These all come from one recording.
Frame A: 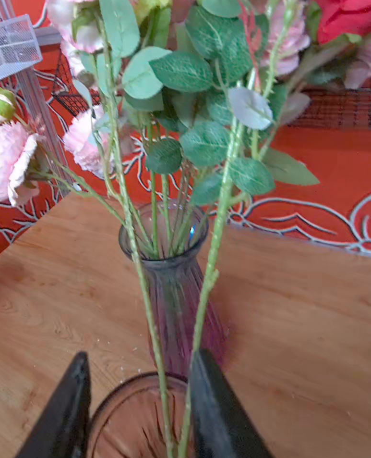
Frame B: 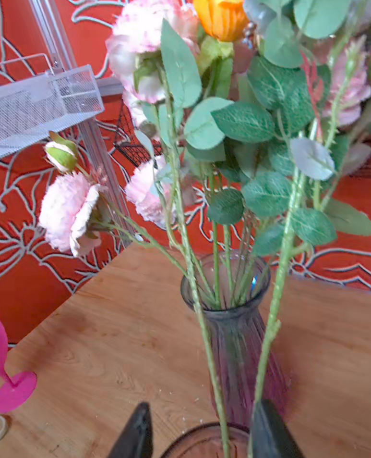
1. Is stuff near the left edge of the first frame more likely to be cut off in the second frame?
No
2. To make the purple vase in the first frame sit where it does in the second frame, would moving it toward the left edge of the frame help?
No
